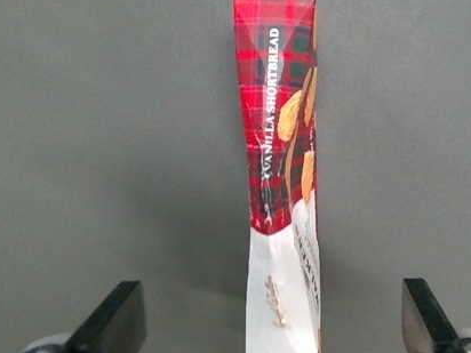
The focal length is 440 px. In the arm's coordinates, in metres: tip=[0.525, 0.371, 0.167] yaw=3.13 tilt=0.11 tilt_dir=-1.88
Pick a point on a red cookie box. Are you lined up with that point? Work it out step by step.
Red cookie box: at (279, 193)
Spot straight below the gripper: (274, 239)
Offset right in the image: about 0.003 m
Offset up in the image: about 0.022 m
Image right, in the arm's axes = (cos(yaw), sin(yaw)) = (cos(3.13), sin(3.13)) = (-1.000, 0.012)
Image up, in the arm's axes = (-sin(yaw), cos(yaw)) = (-0.012, -1.000)
Move = offset right * image right + offset up * image up = 0.003 * (-1.000, 0.012) + 0.022 * (-0.012, -1.000) = (-0.003, -0.022) m
New position = tip + move = (0.525, 0.371) + (-0.003, -0.022) = (0.522, 0.349) m
Length of the move = sqrt((-0.003)^2 + (-0.022)^2) = 0.022 m
Lined up (within 0.02 m)? 0.022 >= 0.02, so no
